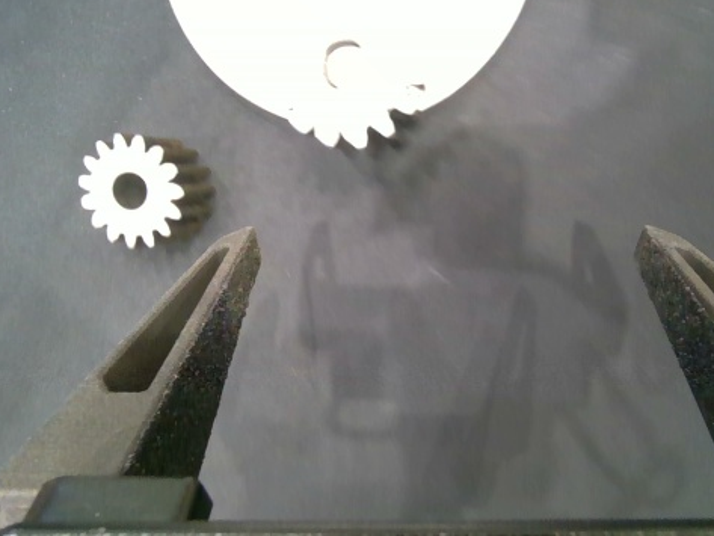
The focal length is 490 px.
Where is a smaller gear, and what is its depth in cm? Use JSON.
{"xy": [148, 197], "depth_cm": 18.4}
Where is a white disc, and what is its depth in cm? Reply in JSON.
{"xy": [323, 55], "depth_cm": 18.4}
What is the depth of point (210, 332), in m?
0.095
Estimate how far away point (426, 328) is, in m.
0.205
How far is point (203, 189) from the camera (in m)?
0.201
